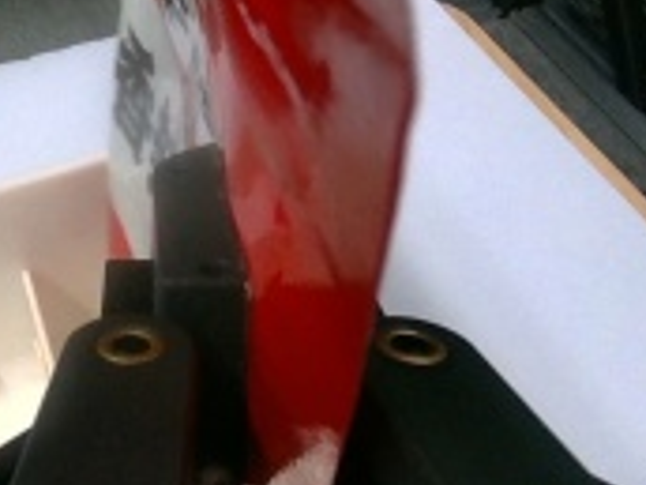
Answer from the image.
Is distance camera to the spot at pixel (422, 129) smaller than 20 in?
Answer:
Yes.
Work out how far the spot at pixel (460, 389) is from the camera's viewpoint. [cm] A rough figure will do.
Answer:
7 cm.
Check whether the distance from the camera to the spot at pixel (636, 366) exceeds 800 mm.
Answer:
No.
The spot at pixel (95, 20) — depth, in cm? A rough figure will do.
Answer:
133 cm.
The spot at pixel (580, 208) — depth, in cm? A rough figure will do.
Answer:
36 cm.
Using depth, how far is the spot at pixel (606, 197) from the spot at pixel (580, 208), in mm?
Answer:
14 mm.
